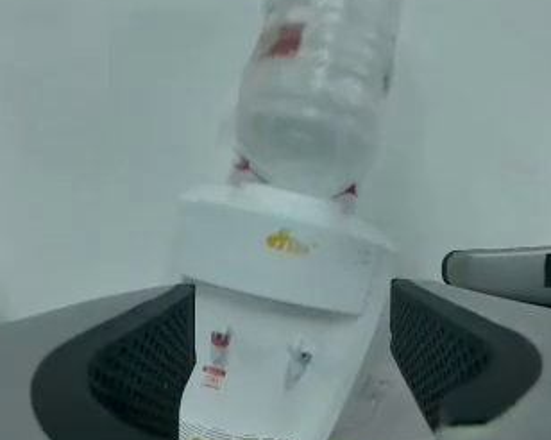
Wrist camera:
As the crow flies, the spot at pixel (x=126, y=2) to the inverted bottle at pixel (x=317, y=74) is 63.5 cm.
The distance between the lens and the spot at pixel (x=305, y=72) is 33.0 cm.
In this image, the spot at pixel (x=469, y=81) is behind the inverted bottle at pixel (x=317, y=74) by roughly 23.7 cm.
Measured from the camera, the spot at pixel (x=204, y=322) is 40.3 cm away.
The picture puts the spot at pixel (x=272, y=260) at a depth of 34.8 cm.
The estimated distance from the spot at pixel (x=274, y=210) to the spot at pixel (x=204, y=322) is 20.1 cm.
